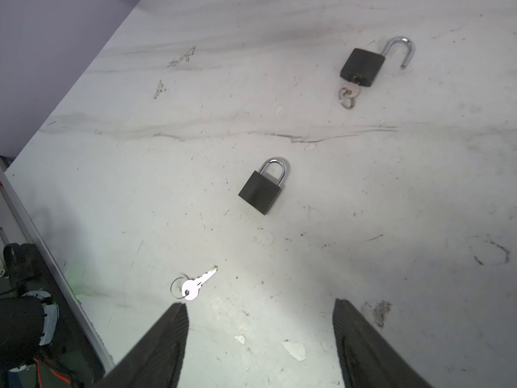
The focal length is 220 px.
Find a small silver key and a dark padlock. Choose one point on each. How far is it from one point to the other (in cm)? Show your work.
Small silver key: pixel (351, 89), depth ≈ 21.6 cm
Dark padlock: pixel (260, 191), depth ≈ 20.2 cm
Offset in the image plane ≈ 13.0 cm
Depth offset = 21.6 - 20.2 = 1.4 cm
Straight-line distance = sqrt(offset in the image plane^2 + depth offset^2) = sqrt(13.0^2 + 1.4^2) = 13.1 cm
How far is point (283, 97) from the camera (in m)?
0.24
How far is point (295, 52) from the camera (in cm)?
25.1
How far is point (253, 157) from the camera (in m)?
0.23
